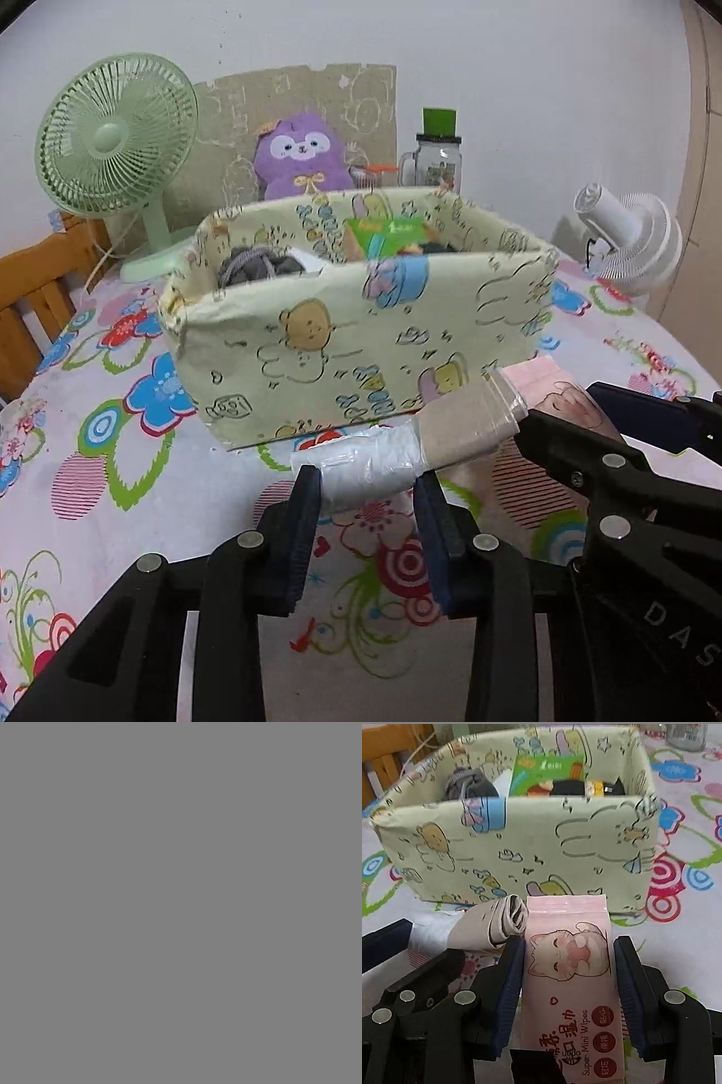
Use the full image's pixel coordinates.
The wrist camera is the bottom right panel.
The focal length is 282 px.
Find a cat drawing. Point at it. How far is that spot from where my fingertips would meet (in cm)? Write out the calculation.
Where the fingertips would meet: at (570, 950), depth ≈ 12.9 cm
Cat drawing: at (570, 971), depth ≈ 11.2 cm
Forward = object depth − fingertip depth = 11.2 − 12.9 = -1.7 cm
Right of the fingertips ≈ 0.0 cm
Down from the fingertips ≈ 0.4 cm
Distance = √(forward² + right² + down²) = √((-1.7)² + 0.0² + 0.4²) = 1.7 cm
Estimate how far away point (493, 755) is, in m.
0.277
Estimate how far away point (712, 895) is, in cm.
21.2
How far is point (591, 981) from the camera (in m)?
0.109
